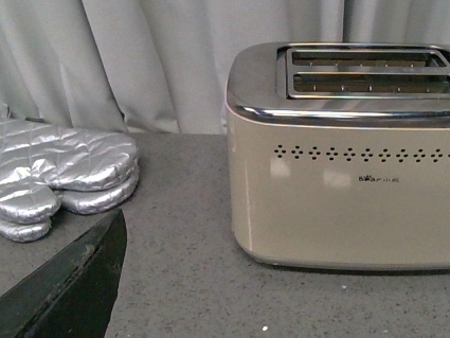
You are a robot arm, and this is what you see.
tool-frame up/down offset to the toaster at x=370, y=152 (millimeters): 108 down
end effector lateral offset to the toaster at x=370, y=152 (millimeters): 78 right
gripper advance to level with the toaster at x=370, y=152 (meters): 0.192
